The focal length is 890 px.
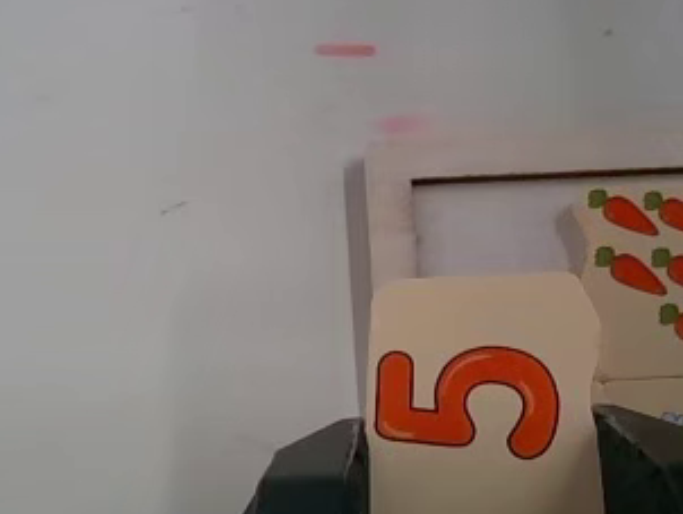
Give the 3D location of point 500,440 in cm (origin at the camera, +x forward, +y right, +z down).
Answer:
(9.5, 1.8, 2.0)

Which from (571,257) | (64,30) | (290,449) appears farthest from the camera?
(64,30)

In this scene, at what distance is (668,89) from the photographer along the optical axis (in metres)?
0.179

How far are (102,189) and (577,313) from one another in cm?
10.4

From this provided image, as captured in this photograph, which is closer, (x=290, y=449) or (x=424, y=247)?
(x=290, y=449)

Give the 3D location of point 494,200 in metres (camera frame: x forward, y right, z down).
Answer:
(0.167, 0.029, -0.010)

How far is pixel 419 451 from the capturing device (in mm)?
96

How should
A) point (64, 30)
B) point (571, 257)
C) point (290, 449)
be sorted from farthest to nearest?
point (64, 30) > point (571, 257) > point (290, 449)

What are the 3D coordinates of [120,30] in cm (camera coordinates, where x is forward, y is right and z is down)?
(18.8, -4.4, -4.5)

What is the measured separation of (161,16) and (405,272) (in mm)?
76

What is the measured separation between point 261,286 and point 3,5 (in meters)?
0.083

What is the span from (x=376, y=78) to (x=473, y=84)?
0.064ft

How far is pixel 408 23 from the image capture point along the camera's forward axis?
0.613 ft

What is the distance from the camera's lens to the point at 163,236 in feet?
0.554

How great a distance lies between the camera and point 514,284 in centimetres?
10.6

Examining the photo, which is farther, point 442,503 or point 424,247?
point 424,247

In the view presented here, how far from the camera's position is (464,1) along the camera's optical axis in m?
0.189

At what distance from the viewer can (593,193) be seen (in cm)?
16.3

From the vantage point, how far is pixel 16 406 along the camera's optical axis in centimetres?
15.6

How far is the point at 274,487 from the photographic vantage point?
8.0 centimetres

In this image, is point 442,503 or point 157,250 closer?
point 442,503

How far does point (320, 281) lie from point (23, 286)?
2.12 inches

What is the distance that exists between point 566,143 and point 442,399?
0.290 ft
